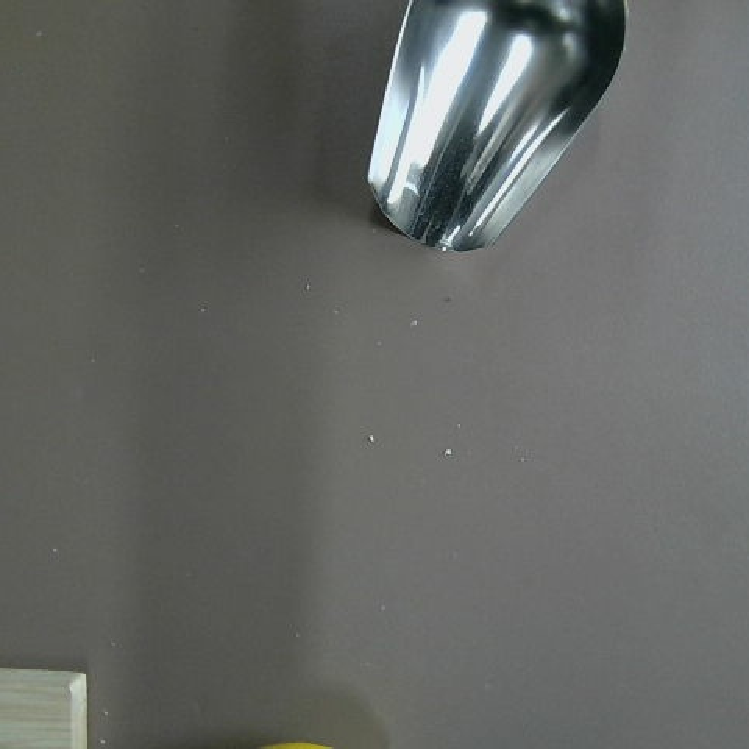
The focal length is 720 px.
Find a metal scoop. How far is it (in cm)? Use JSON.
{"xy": [493, 116], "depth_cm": 33.4}
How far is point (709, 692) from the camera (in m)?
0.372
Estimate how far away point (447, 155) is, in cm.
33.8
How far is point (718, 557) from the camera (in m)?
0.369
